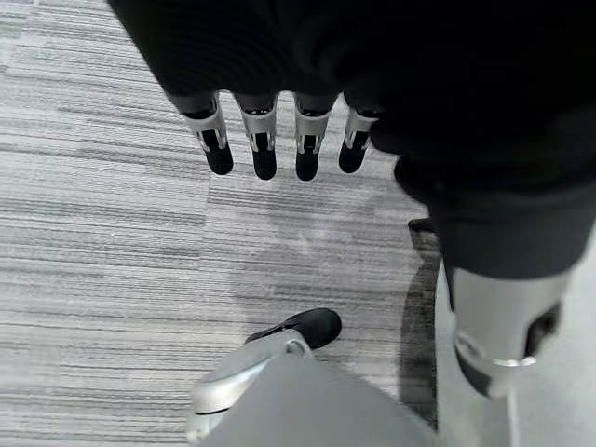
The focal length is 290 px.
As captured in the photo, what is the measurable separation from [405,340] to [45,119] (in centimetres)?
83.1

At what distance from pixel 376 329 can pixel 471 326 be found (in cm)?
49.7

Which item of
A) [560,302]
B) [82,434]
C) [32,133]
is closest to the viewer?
[560,302]

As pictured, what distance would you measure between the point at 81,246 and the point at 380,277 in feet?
1.852

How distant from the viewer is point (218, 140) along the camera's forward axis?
156mm

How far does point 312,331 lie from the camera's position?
0.501 m

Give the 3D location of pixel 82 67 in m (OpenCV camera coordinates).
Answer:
(-0.465, -0.363, 0.609)

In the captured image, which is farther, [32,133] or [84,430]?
[32,133]

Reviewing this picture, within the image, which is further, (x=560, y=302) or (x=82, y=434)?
(x=82, y=434)

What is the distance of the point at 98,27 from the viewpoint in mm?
632

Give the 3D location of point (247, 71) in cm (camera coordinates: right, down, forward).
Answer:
(-1.3, -3.8, 6.5)

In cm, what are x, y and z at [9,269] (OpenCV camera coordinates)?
(-53.1, 5.3, 52.2)

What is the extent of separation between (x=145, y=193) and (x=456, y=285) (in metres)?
0.609

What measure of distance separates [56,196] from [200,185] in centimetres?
26.7

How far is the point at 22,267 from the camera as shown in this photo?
52.4 cm

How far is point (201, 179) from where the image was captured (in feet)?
1.907

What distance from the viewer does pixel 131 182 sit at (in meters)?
0.569

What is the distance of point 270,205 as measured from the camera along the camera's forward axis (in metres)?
0.583

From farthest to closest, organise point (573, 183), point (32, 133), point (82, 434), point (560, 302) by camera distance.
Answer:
point (32, 133), point (82, 434), point (560, 302), point (573, 183)

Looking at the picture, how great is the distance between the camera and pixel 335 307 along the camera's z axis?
21.82 inches

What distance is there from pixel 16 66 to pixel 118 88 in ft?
0.740

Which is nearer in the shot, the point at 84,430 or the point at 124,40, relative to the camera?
the point at 84,430

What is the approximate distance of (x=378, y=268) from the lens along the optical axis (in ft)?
1.885
